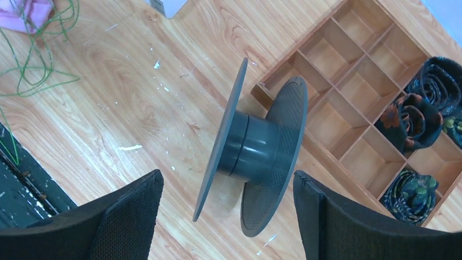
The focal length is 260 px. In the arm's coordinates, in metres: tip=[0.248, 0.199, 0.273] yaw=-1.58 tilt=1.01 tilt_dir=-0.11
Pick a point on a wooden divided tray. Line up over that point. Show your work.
Wooden divided tray: at (358, 58)
Where the gripper would land: (208, 178)
Gap right in the image ≈ 0.247 m
Gap up in the image ≈ 0.201 m
Image right, in the arm's axes = (cos(yaw), sin(yaw)) = (cos(-1.58), sin(-1.58)) = (-0.009, -1.000)
Image up, in the arm's axes = (-sin(yaw), cos(yaw)) = (1.000, -0.009)
Move = gap right × image right + gap up × image up = 0.247 × (-0.009, -1.000) + 0.201 × (1.000, -0.009) = (0.199, -0.249) m
Target = tip + move = (0.248, 0.199) + (0.199, -0.249) = (0.447, -0.050) m
Distance to move = √(0.199² + (-0.249)²) = 0.319 m
Lined up already (within 0.02 m)? 0.319 ≥ 0.02, so no
